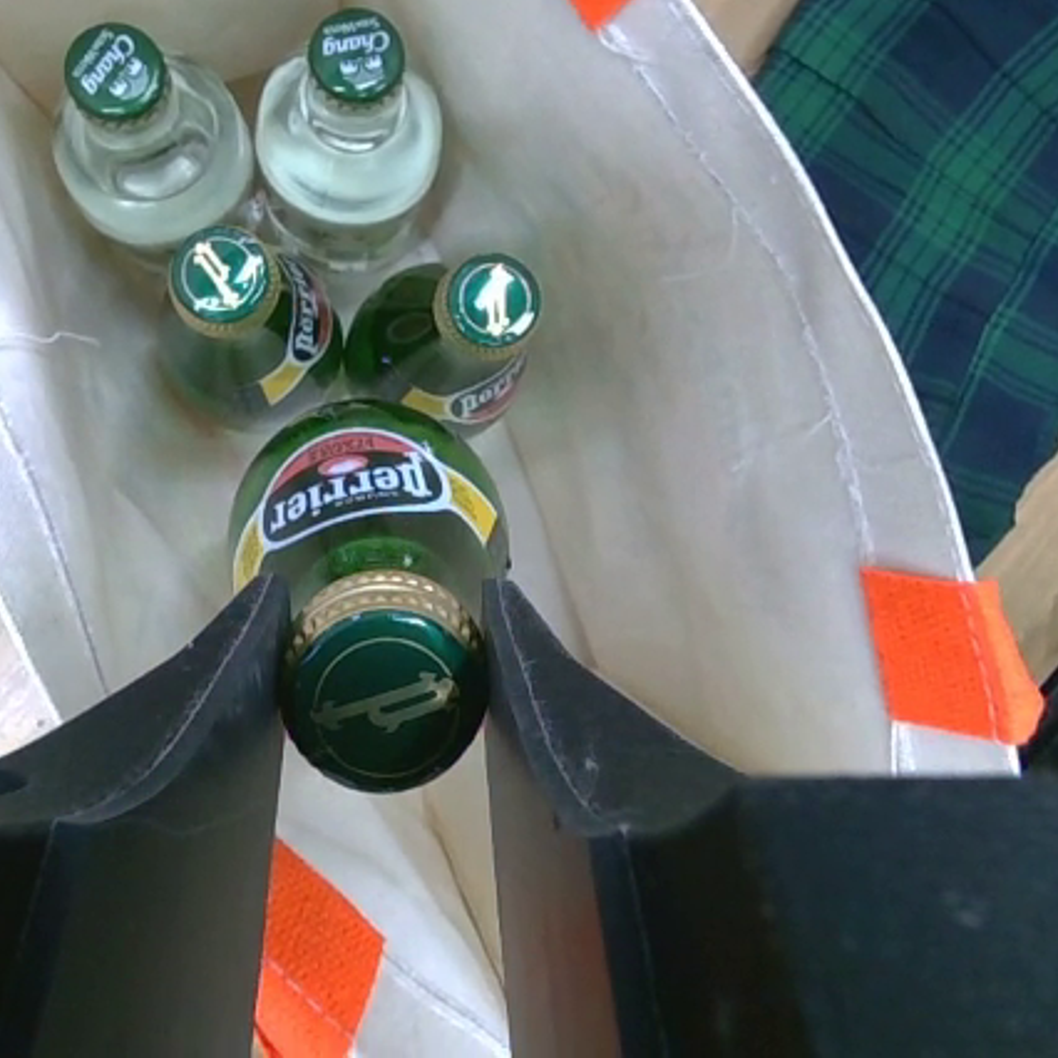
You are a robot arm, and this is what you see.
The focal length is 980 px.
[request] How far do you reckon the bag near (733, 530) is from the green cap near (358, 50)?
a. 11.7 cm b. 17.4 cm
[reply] b
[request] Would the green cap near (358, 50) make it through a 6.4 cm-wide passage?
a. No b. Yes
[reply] b
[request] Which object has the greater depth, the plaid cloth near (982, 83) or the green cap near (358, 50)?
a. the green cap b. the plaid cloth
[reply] b
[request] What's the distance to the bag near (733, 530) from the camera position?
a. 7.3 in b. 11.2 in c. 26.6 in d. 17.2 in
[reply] b
